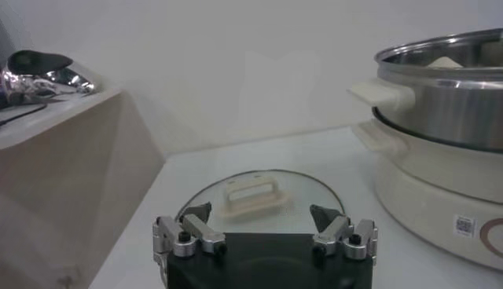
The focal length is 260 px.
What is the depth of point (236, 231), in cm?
40.1
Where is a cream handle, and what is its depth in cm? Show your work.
Location: (381, 93)
Opposite edges: (354, 86), (414, 103)
Size in the image = sqrt((414 - 354)^2 + (103 - 86)^2) = 62 px
Physical size ≈ 7.5 cm
Distance from the camera = focal length * physical size / size in the image = 260 * 7.5 / 62 = 31.5 cm
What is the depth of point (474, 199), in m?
0.26
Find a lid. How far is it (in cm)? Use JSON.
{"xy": [261, 199], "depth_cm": 40.8}
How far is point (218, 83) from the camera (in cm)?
63.1
